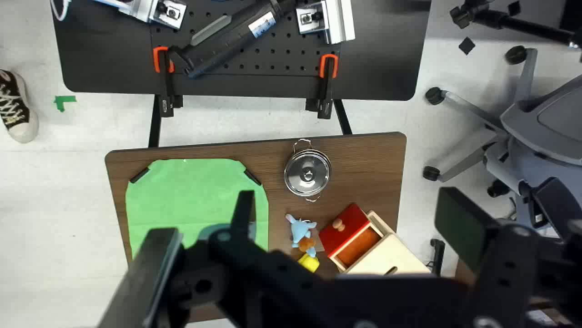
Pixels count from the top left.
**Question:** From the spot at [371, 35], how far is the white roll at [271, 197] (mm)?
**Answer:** Not in the image

**Question:** Camera-to-spot at [66, 140] range (mm)?
**Answer:** Around 1387 mm

**Question:** Point to a black table.
**Answer:** [386, 68]

**Question:** What's the distance from my viewpoint to the spot at [288, 263] (mm)?
**Answer:** Around 92 mm

**Question:** Quick one: the grey chair nearer the lens than the spot at [95, 226]?
**Answer:** Yep

